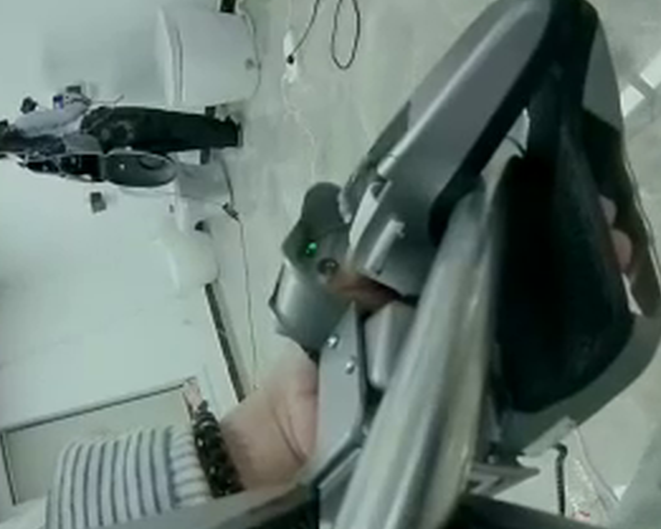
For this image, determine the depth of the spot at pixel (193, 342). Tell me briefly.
The spot at pixel (193, 342) is at a depth of 12.7 ft.

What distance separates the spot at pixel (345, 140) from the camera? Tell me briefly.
The spot at pixel (345, 140) has a depth from the camera of 4.5 ft.

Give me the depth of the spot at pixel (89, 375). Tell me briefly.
The distance from the camera to the spot at pixel (89, 375) is 11.3 ft.

